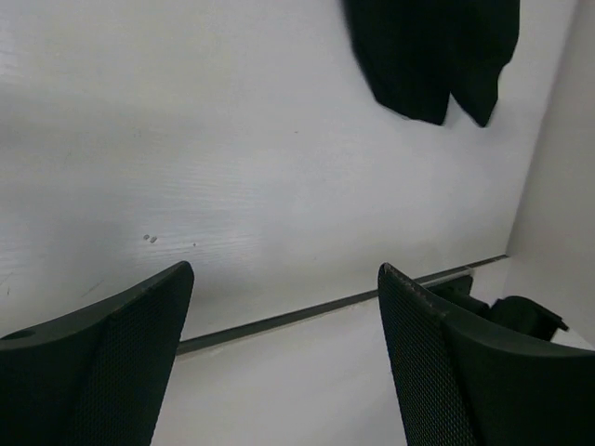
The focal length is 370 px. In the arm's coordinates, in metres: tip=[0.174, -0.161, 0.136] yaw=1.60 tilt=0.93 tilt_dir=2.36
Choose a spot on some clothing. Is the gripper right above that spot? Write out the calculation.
Clothing: pixel (432, 46)
Spot straight below the gripper: (156, 212)
Gap right in the image ≈ 0.267 m
Gap up in the image ≈ 0.124 m
Image right, in the arm's axes = (cos(yaw), sin(yaw)) = (cos(1.60), sin(1.60)) = (-0.029, 1.000)
Image up, in the arm's axes = (-sin(yaw), cos(yaw)) = (-1.000, -0.029)
Move = gap right × image right + gap up × image up = 0.267 × (-0.029, 1.000) + 0.124 × (-1.000, -0.029) = (-0.132, 0.263) m
Target = tip + move = (0.174, -0.161) + (-0.132, 0.263) = (0.042, 0.102) m
Distance to move = √((-0.132)² + 0.263²) = 0.294 m
Lined up (within 0.02 m)? 0.294 ≥ 0.02, so no
